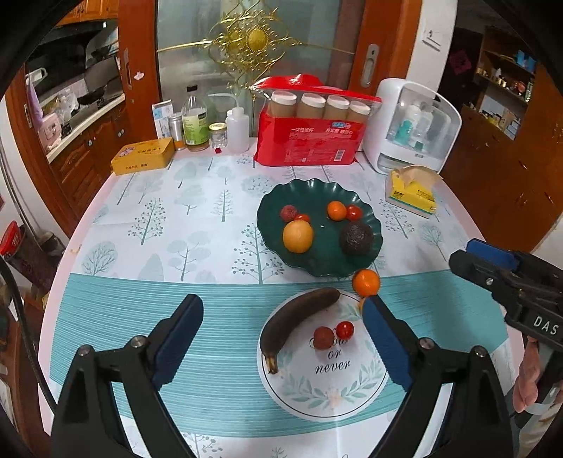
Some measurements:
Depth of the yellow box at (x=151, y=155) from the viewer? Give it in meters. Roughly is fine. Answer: 0.47 meters
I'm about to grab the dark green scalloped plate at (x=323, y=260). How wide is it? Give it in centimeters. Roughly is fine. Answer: 24 centimeters
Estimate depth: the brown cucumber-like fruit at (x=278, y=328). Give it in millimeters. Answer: 259 millimeters
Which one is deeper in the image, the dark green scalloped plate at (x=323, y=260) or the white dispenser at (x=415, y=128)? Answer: The white dispenser
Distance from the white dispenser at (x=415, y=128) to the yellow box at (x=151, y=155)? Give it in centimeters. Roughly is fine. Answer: 76 centimeters
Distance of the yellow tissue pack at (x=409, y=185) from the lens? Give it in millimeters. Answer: 451 millimeters
